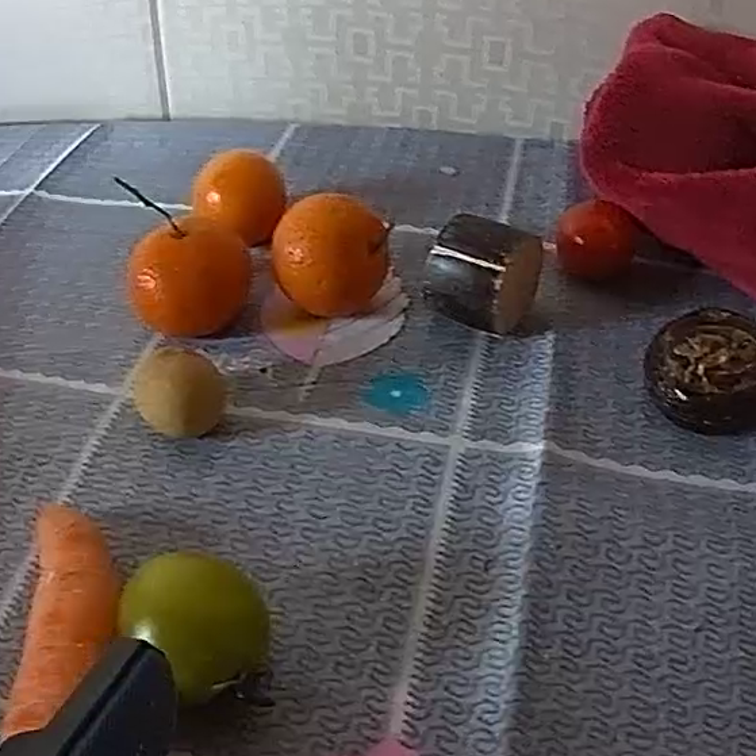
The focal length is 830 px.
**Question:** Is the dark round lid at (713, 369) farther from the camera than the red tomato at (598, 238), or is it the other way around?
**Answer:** the red tomato

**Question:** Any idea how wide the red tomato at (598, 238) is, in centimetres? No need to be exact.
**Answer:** Somewhere near 3 cm.

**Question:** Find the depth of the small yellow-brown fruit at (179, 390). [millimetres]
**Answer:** Looks like 216 mm.

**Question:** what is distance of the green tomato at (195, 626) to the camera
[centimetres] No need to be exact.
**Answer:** Estimated at 16 cm.

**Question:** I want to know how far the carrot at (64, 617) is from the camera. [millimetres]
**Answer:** 160 mm from the camera.

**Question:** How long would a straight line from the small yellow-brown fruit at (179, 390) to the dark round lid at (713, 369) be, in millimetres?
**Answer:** I get 151 mm.

